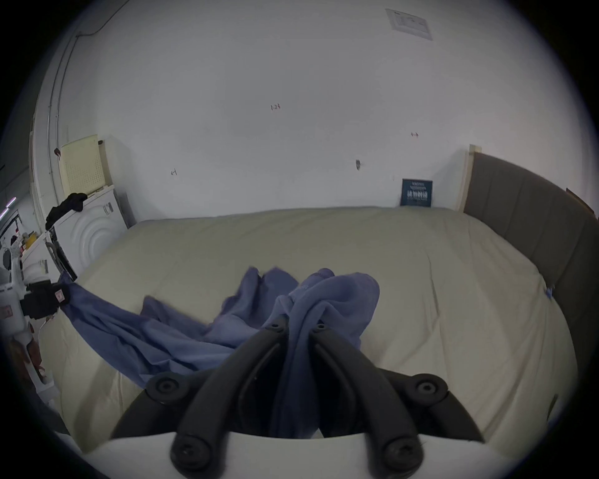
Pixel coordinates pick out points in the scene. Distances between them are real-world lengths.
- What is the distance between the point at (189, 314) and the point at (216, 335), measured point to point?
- 12.4 cm
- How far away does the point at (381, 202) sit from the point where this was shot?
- 78.5 cm
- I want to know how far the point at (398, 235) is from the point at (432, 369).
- 41.0 cm
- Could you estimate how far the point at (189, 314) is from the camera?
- 31.7 cm
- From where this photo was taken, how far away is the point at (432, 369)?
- 17.2 cm
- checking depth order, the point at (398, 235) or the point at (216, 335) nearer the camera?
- The point at (216, 335)
